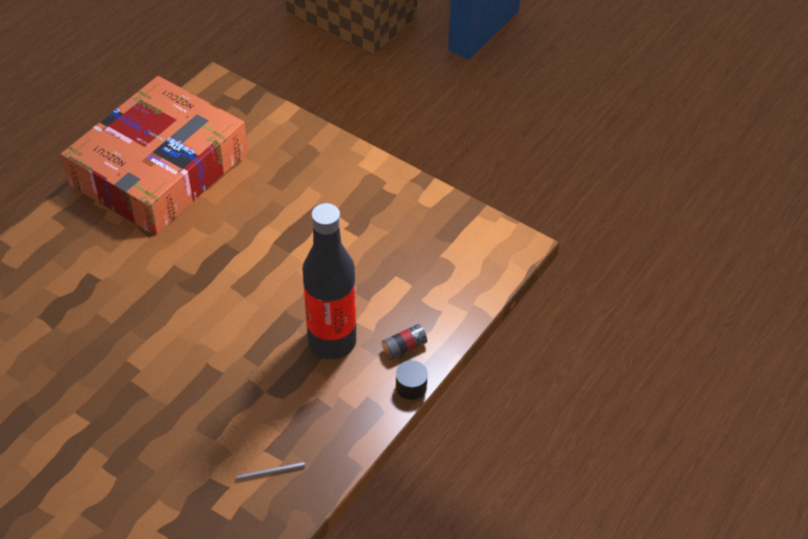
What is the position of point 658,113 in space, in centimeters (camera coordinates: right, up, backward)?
(63.2, 38.8, -306.7)

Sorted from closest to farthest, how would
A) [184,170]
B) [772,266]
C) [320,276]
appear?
[320,276], [184,170], [772,266]

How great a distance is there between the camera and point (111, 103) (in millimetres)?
3060

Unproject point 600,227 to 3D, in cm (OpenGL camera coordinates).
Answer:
(44.9, 9.5, -282.4)

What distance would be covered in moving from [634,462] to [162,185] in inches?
48.71

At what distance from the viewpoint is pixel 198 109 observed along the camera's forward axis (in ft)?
5.526

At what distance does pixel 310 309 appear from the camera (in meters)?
1.438

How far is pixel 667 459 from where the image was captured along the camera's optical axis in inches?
96.09

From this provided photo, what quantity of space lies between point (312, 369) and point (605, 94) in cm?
181.9

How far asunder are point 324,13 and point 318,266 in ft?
6.337

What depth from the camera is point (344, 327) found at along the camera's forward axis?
1.457 metres

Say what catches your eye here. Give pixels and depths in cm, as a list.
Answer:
- battery (404, 341): 148.7 cm

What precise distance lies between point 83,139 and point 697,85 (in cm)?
191.6

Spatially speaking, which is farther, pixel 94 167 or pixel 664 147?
pixel 664 147

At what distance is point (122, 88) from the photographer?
309.5cm

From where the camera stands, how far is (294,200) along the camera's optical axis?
5.454ft

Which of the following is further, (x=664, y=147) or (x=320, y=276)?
(x=664, y=147)

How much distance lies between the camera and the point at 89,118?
302.5 cm
